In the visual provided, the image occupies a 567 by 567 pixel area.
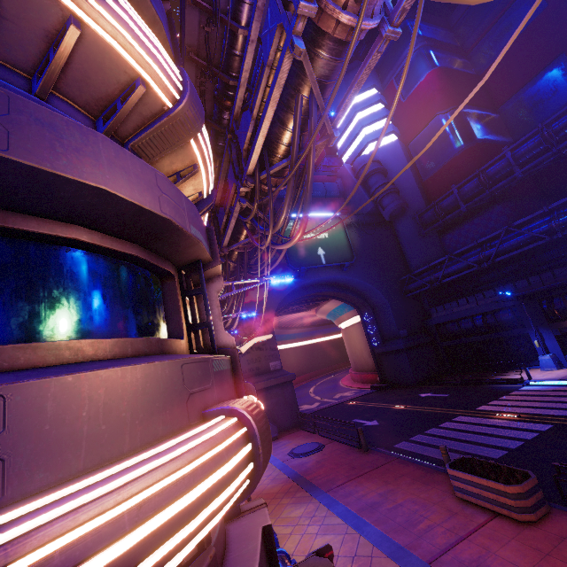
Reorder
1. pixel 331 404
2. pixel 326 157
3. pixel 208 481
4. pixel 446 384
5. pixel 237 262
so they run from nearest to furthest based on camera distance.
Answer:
pixel 208 481 < pixel 237 262 < pixel 446 384 < pixel 331 404 < pixel 326 157

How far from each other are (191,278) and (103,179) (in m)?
2.39

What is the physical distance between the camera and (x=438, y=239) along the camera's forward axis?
103ft

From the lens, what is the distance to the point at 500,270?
23.4 meters

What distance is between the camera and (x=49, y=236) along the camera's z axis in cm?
271

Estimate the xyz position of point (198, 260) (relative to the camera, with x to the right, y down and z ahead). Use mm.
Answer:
(-1400, -389, 4691)

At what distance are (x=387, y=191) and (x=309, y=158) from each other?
2619cm

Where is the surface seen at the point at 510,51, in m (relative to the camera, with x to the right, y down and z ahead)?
(24.47, -24.95, 30.53)

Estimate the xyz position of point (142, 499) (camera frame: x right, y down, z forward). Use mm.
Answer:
(-802, 1225, 1609)

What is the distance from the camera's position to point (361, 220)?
3212 cm

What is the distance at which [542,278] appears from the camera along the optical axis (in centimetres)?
2072

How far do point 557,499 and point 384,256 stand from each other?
2611cm

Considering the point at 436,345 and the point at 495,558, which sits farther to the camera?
the point at 436,345

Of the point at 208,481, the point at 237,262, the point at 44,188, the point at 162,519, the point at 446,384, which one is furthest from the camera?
the point at 446,384

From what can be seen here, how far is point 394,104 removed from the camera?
475 centimetres

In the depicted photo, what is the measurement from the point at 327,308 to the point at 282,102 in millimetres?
33952

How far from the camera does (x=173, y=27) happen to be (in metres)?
6.48

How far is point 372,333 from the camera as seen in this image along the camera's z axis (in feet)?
108

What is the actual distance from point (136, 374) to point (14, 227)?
5.54 ft

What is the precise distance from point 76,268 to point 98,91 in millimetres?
2121

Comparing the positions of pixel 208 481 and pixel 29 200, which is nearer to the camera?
pixel 208 481

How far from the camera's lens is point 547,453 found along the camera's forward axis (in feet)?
33.2

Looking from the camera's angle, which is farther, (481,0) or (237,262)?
(237,262)
